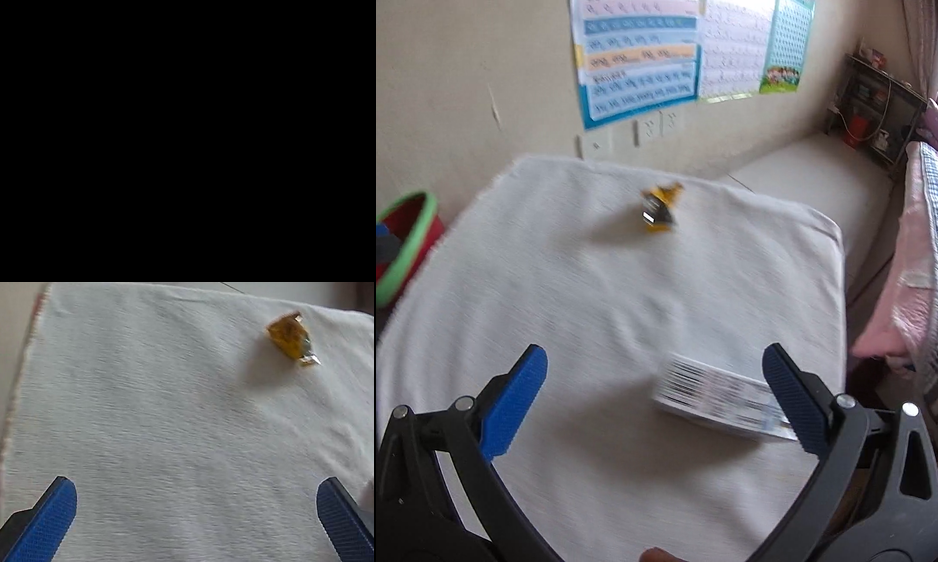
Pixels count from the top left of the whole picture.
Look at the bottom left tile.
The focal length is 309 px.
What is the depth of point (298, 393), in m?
0.334
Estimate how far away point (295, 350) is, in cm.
34.5
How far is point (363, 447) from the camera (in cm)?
31.5
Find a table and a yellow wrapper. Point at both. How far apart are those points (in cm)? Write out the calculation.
Table: at (177, 441), depth ≈ 26.9 cm
Yellow wrapper: at (291, 338), depth ≈ 34.6 cm
Offset across the image ≈ 16.7 cm
Depth offset = 34.6 - 26.9 = 7.7 cm
Total distance = sqrt(offset across the image^2 + depth offset^2) = sqrt(16.7^2 + 7.7^2) = 18.4 cm
